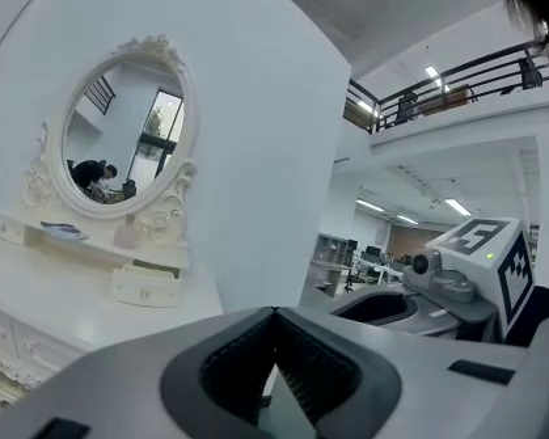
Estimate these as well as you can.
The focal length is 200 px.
### How far does the camera sit from point (185, 250)? Report lengths in millimeters. Answer in a sentence.
It's roughly 680 mm from the lens.

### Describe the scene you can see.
A white dressing table with an ornate framed mirror stands against a pale wall on the left, and the mirror reflects a person in dark clothing and a tall window. On the right is an open office area with desks under ceiling lights, with a railed upper level above it. Your gripper fills the bottom of the view, and a white block with black-and-white square markers is on the right.

### Out of the pink bottle seen at (130, 232) and point (416, 172), which is closer in? Answer in a sentence.
The pink bottle seen at (130, 232) is nearer the lens.

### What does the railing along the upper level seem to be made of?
Dark metal, by the look of it.

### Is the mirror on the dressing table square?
No, the mirror is oval.

### Relative to point (182, 101), how far back does point (364, 57) sit? Report lengths in millimeters. Tell me briefly.
2619 mm behind.

